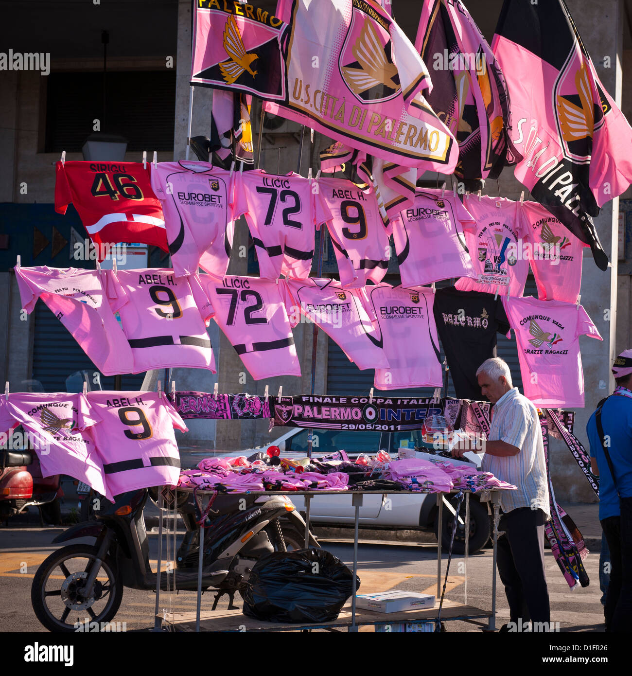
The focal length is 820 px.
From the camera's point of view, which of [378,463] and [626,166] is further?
[626,166]

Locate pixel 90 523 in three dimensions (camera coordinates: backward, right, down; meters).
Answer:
(-6.36, -1.76, 1.44)

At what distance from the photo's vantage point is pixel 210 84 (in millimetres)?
6785

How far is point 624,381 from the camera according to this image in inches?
240

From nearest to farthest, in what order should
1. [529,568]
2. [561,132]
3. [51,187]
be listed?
1. [529,568]
2. [561,132]
3. [51,187]

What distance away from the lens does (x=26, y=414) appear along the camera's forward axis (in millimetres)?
5898

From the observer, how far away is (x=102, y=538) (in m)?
6.20

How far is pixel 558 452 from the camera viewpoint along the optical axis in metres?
15.2

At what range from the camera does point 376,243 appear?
755cm

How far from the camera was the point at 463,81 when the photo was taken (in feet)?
26.2

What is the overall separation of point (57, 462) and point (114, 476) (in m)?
0.43

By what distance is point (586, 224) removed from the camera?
8.37m

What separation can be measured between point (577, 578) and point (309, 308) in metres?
3.41

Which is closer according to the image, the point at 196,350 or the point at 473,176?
the point at 196,350

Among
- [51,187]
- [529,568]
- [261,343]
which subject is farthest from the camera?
[51,187]

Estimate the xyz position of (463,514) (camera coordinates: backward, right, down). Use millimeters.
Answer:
(-10930, 1978, 2362)

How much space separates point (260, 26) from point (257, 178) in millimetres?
1272

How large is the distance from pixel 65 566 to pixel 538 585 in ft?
11.6

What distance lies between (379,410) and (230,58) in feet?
10.7

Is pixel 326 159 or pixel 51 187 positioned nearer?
pixel 326 159

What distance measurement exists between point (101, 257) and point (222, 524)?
8.18 ft

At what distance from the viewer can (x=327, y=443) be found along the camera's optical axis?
11797mm

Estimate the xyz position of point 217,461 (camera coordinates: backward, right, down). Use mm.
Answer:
(-6387, -771, 965)
